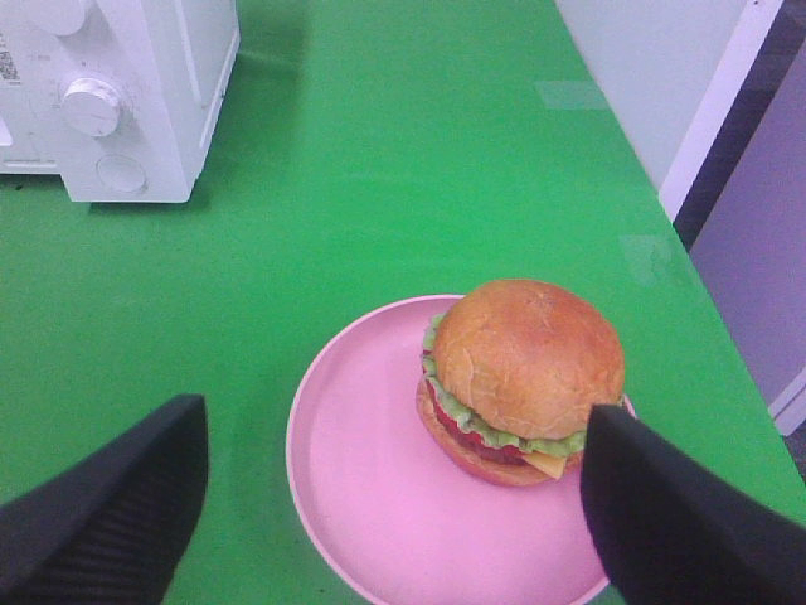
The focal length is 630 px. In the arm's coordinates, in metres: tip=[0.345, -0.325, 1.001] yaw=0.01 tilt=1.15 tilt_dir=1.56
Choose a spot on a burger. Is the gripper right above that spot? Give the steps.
Burger: at (523, 380)
Going straight down, the gripper lands: below the picture
Gap right in the picture ≈ 0.074 m
Gap up in the picture ≈ 0.128 m
Picture right, in the arm's axes = (cos(yaw), sin(yaw)) = (cos(0.01), sin(0.01)) = (1.000, 0.010)
Picture up, in the arm's axes = (-sin(yaw), cos(yaw)) = (-0.010, 1.000)
Move = gap right · picture right + gap up · picture up = 0.074 · (1.000, 0.010) + 0.128 · (-0.010, 1.000) = (0.073, 0.129) m
New position = tip + move = (0.345, -0.325) + (0.073, 0.129) = (0.418, -0.196) m
Length of the move = √(0.073² + 0.129²) = 0.148 m
Lined up (within 0.02 m)? 0.148 ≥ 0.02, so no
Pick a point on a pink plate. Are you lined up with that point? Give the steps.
Pink plate: at (379, 506)
Going straight down, the gripper lands: below the picture
Gap right in the picture ≈ 0.004 m
Gap up in the picture ≈ 0.101 m
Picture right, in the arm's axes = (cos(yaw), sin(yaw)) = (cos(0.01), sin(0.01)) = (1.000, 0.010)
Picture up, in the arm's axes = (-sin(yaw), cos(yaw)) = (-0.010, 1.000)
Move = gap right · picture right + gap up · picture up = 0.004 · (1.000, 0.010) + 0.101 · (-0.010, 1.000) = (0.003, 0.101) m
New position = tip + move = (0.345, -0.325) + (0.003, 0.101) = (0.348, -0.224) m
Length of the move = √(0.003² + 0.101²) = 0.101 m
Lined up (within 0.02 m)? 0.101 ≥ 0.02, so no
